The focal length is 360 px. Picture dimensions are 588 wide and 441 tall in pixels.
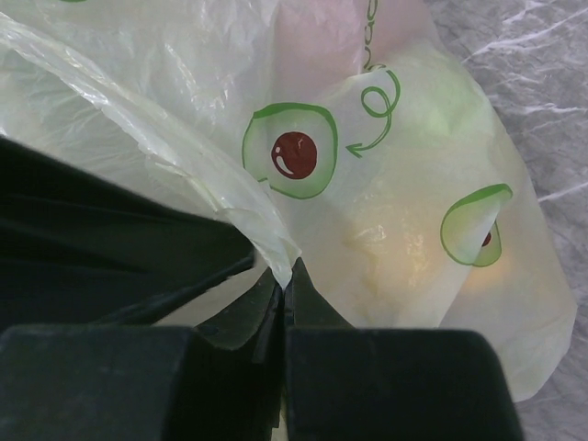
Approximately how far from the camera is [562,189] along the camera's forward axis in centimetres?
23.3

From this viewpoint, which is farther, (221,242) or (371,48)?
(371,48)

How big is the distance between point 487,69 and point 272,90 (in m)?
0.143

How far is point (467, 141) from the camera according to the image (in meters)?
0.212

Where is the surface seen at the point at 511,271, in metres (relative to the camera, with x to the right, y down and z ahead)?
(0.124, 0.031, 0.211)

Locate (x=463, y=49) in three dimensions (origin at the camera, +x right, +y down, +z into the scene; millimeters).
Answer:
(107, -112, 236)

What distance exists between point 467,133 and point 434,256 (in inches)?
3.03

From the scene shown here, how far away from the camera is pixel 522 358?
210 mm

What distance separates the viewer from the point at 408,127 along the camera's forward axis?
0.717 feet

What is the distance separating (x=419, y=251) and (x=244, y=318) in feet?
0.475

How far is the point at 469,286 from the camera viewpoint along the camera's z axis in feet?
0.680

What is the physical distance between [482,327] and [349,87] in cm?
16.2

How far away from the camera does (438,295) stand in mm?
196

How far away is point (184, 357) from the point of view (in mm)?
33

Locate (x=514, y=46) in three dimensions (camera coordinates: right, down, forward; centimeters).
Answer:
(13.6, -11.0, 22.7)

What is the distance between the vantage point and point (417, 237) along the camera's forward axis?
205 mm

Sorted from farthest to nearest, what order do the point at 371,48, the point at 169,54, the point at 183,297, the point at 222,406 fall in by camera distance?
the point at 371,48, the point at 169,54, the point at 183,297, the point at 222,406

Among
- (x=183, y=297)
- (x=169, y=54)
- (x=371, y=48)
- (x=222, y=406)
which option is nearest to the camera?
(x=222, y=406)

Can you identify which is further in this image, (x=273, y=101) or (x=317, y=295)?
(x=273, y=101)

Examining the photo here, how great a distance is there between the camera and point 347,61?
22.1 cm

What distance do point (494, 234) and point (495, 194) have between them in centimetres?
2.5

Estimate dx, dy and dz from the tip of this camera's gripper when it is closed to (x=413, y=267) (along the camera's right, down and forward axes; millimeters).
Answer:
(68, 9, 53)

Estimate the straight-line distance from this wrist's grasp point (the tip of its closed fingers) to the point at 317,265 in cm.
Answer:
6.1

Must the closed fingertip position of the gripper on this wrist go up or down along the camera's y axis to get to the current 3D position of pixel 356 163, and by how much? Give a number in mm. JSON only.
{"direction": "up", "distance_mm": 52}

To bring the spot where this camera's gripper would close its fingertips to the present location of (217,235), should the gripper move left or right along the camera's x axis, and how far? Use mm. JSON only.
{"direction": "left", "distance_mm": 23}

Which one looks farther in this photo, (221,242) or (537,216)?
(537,216)

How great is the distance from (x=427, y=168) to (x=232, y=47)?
0.133 meters
